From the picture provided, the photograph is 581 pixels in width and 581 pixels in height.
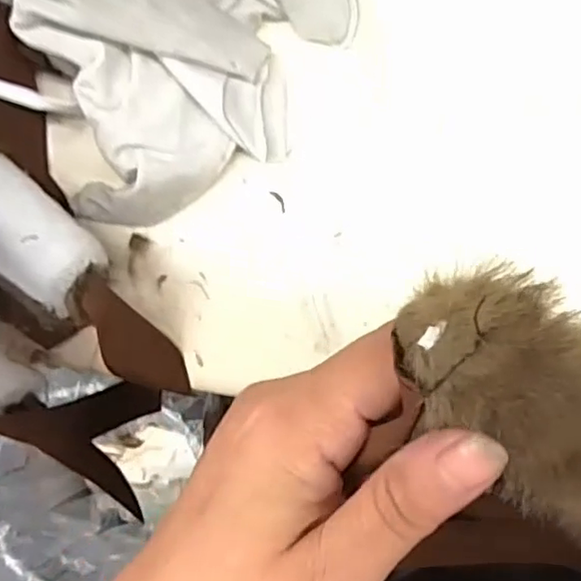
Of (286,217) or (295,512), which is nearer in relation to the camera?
(295,512)

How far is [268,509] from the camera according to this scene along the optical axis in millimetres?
145

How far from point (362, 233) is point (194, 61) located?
0.292 ft

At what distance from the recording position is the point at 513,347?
0.131 metres

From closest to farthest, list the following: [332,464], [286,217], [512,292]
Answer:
1. [512,292]
2. [332,464]
3. [286,217]

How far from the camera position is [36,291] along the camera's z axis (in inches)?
10.35

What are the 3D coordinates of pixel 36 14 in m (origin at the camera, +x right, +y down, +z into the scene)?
(-0.080, -0.087, 0.257)

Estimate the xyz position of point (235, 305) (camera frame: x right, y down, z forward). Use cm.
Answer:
(-2.2, 1.0, 28.8)

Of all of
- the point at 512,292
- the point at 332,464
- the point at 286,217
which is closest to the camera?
the point at 512,292

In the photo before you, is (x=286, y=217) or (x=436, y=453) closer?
(x=436, y=453)

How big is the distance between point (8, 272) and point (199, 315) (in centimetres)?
6.9

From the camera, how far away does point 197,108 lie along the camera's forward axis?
10.96 inches

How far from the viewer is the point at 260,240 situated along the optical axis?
0.289m

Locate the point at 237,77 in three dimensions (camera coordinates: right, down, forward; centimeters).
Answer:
(-1.6, -8.0, 28.1)

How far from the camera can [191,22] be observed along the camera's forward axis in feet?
0.882

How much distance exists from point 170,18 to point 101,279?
98mm

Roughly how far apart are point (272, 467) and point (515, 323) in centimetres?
6.7

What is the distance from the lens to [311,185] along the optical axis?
0.939ft

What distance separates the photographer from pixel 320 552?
14.1 centimetres

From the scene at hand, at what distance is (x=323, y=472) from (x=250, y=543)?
0.080 feet

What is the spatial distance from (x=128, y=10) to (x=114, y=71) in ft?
0.075

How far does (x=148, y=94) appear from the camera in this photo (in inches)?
10.73
